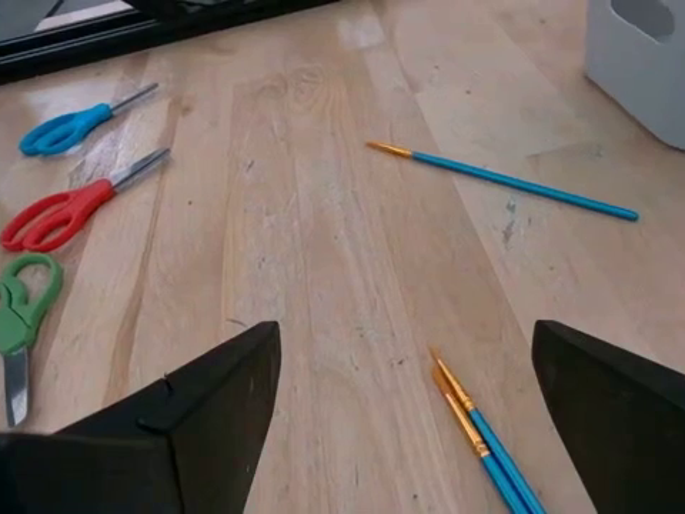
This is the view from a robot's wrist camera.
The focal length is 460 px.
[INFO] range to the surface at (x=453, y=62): 14.4 inches
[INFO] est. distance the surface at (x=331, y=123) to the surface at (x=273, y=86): 3.5 inches
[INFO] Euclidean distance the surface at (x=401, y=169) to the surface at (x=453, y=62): 5.3 inches
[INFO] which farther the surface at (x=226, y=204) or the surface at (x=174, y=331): the surface at (x=226, y=204)
